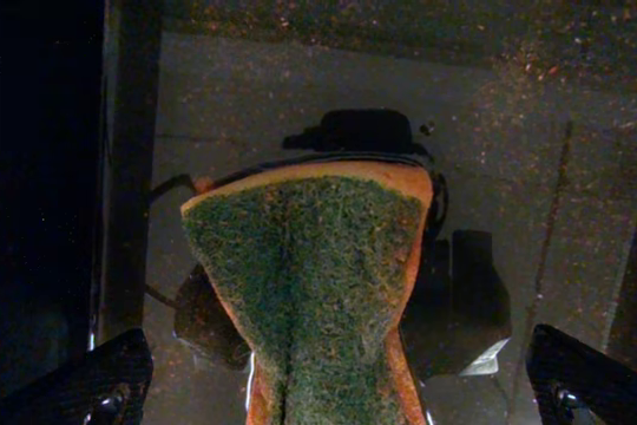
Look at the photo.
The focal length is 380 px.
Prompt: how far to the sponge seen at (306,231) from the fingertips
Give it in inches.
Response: approx 1.3 inches

